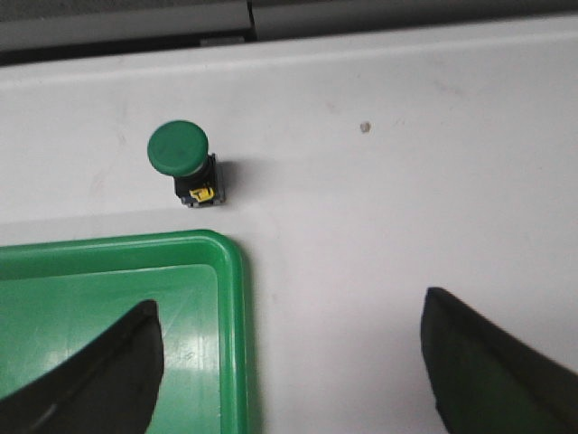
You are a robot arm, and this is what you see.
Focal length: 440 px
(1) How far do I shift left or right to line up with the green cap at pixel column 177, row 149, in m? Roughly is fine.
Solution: left 0.07
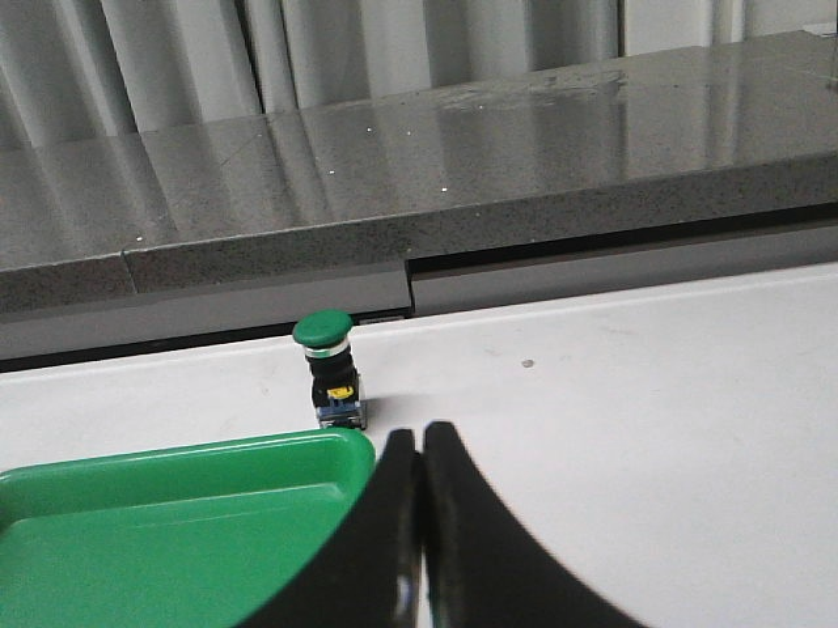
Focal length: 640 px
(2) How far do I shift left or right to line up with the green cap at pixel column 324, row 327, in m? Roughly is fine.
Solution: left 0.06
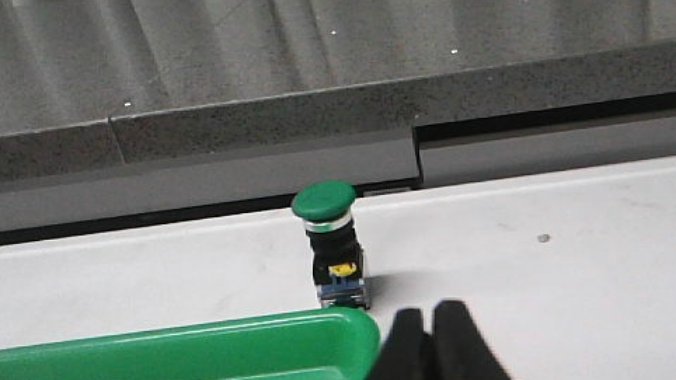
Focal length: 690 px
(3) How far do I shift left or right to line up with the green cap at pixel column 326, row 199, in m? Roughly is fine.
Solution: left 0.06
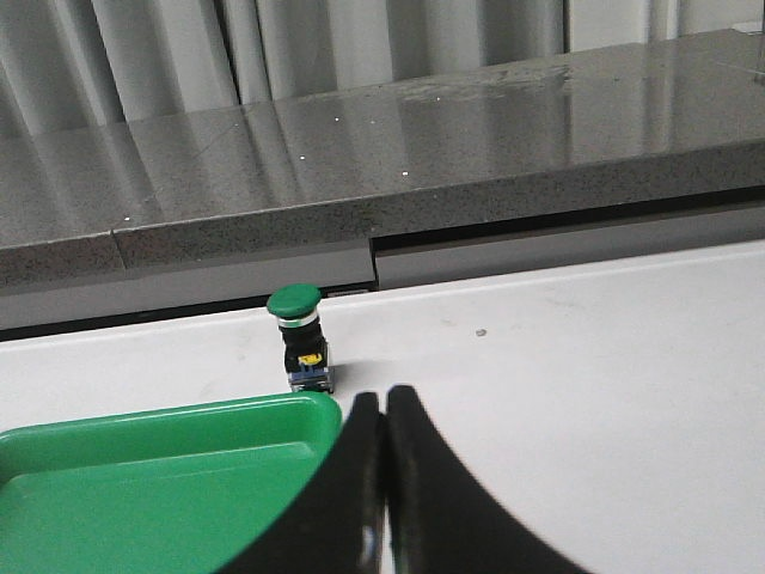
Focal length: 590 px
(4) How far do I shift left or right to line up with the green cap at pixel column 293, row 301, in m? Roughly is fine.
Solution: left 0.06
